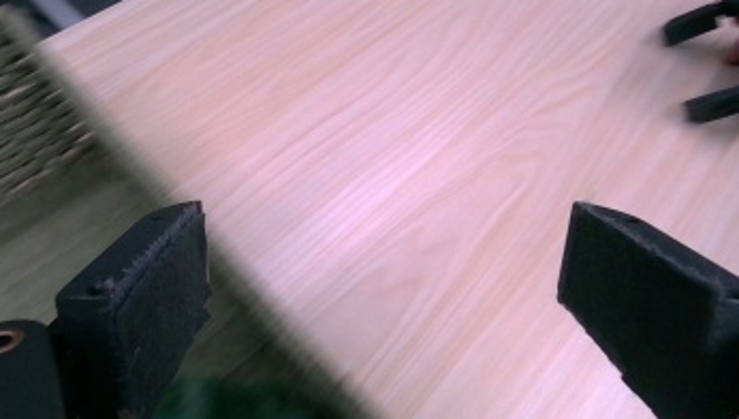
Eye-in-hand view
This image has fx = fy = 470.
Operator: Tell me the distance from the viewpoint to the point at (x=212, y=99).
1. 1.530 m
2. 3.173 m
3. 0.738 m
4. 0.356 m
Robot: 4.
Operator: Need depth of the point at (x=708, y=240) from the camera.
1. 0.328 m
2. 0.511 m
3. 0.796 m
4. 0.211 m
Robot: 1.
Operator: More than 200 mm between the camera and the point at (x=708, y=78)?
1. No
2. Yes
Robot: 2.
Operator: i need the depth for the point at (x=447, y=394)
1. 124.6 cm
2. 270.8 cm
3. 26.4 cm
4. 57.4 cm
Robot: 3.
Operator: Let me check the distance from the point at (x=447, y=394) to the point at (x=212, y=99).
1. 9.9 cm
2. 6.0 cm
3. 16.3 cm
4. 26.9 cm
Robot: 4.
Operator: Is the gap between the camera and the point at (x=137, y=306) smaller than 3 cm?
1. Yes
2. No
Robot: 2.
